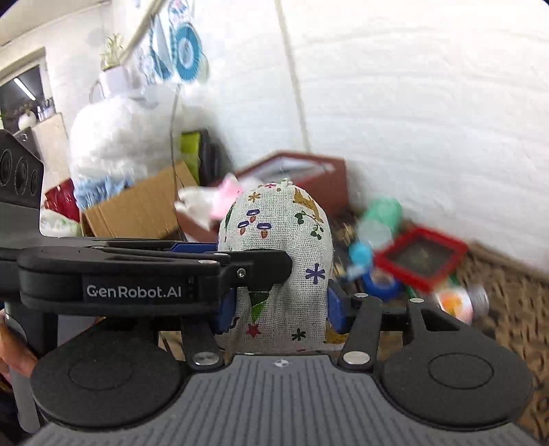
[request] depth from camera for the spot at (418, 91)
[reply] 0.321 meters
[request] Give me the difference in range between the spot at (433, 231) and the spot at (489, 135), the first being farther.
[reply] 0.108 meters
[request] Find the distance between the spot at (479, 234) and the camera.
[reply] 0.348 meters
